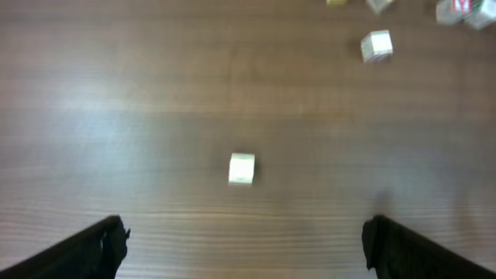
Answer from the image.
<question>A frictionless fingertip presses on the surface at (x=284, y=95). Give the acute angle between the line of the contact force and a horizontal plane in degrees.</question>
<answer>About 90°</answer>
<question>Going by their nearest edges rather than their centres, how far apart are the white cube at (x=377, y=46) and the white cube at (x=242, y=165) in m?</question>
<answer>About 0.228 m</answer>
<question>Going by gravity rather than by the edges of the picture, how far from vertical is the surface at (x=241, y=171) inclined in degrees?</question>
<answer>About 86°</answer>
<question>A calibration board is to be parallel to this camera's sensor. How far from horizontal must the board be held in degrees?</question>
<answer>About 9°</answer>
